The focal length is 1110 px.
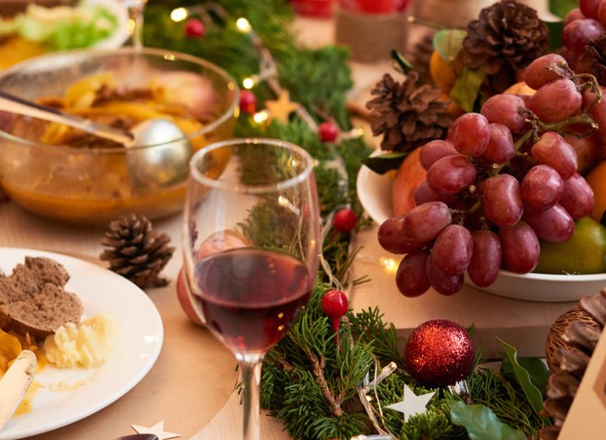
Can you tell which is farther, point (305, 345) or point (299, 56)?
point (299, 56)

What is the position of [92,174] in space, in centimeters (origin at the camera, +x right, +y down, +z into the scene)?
(-22, -5, 117)

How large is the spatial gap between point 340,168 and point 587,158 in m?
0.34

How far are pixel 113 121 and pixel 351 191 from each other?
0.91 ft

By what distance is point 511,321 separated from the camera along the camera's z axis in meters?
1.02

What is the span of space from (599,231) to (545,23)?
10.4 inches

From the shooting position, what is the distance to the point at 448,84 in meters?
1.15

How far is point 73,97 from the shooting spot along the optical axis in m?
1.33

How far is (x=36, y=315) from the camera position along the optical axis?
39.3 inches

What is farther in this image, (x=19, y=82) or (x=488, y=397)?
(x=19, y=82)

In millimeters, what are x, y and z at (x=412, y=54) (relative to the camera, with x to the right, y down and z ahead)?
(126, -192, 1272)

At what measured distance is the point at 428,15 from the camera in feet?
4.98

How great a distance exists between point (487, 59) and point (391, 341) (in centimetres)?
30

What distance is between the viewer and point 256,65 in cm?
155

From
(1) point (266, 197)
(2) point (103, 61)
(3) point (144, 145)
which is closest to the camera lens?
(1) point (266, 197)

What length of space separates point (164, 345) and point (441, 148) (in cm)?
32

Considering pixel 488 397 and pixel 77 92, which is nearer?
pixel 488 397

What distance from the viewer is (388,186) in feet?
3.67

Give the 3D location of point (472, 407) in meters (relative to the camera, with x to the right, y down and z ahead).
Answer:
(0.13, 0.15, 0.86)

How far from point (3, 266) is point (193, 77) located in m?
0.38

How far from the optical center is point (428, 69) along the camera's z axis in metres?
1.24

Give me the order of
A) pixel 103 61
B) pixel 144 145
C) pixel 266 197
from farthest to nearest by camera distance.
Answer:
pixel 103 61, pixel 144 145, pixel 266 197

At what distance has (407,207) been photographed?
3.37 feet
